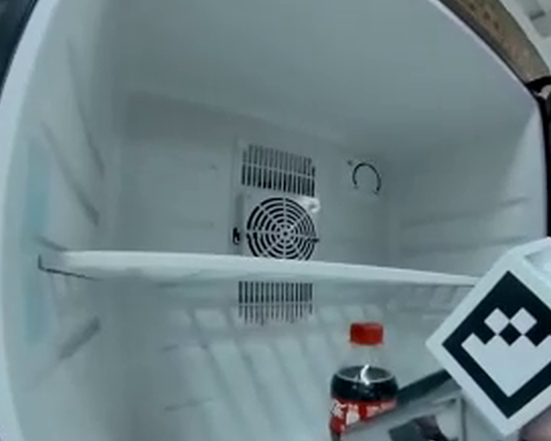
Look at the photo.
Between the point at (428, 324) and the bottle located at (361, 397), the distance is 17.8 cm.
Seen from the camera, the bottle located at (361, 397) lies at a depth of 20.4 cm.
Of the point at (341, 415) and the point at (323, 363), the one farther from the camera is the point at (323, 363).
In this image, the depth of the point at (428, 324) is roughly 33.1 cm.
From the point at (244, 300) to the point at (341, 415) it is 15.8 cm.
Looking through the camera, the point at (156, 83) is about 29.7 cm away.
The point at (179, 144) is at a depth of 32.3 cm.
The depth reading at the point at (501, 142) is 28.9 cm.
